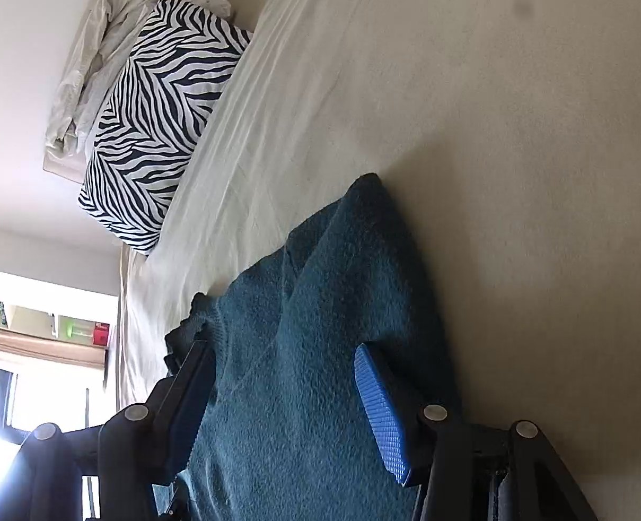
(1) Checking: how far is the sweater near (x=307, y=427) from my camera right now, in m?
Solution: Roughly 0.151 m.
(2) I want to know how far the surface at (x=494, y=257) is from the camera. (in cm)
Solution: Roughly 10.3 cm.
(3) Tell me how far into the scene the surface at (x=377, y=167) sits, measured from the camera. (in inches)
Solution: Roughly 6.3 in.
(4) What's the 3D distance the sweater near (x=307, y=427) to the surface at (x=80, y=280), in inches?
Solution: Roughly 92.7 in.
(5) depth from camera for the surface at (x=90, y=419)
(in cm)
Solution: Roughly 199.0 cm.
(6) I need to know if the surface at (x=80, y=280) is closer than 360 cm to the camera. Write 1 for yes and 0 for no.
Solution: 1
